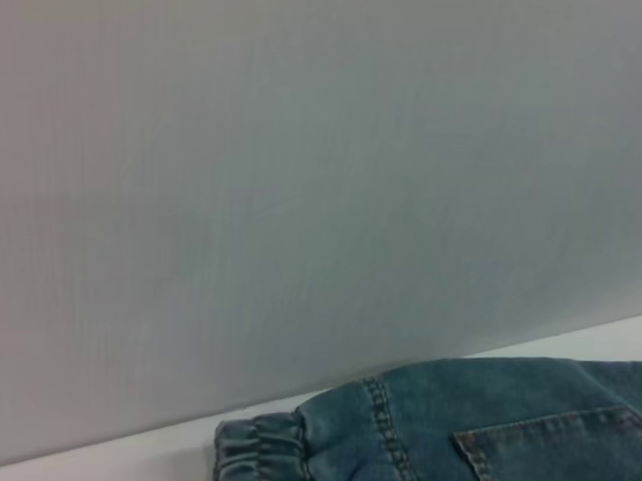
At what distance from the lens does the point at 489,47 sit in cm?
28.4

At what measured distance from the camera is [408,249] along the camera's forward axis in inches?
13.82

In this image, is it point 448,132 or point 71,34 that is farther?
point 448,132

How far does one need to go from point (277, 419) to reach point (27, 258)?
158 mm

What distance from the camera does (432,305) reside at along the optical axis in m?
0.391

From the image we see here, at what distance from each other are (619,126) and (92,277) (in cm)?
25.7

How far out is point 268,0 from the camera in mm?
232

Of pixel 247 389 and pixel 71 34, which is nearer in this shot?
pixel 71 34

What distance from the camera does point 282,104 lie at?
263 mm

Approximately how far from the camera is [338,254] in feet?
1.093

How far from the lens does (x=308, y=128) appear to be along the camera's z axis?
27.7 cm

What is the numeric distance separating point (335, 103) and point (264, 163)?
0.036 metres

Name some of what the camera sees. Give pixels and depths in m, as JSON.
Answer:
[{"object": "waistband", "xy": [264, 467], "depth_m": 0.346}, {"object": "plain grey wall", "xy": [293, 173], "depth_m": 0.289}]

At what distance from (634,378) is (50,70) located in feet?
1.264

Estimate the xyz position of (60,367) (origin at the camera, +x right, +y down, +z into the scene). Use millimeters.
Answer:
(-116, 57, 313)

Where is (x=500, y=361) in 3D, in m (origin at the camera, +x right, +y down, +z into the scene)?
(0.108, 0.073, 0.427)

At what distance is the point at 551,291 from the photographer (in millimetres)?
431
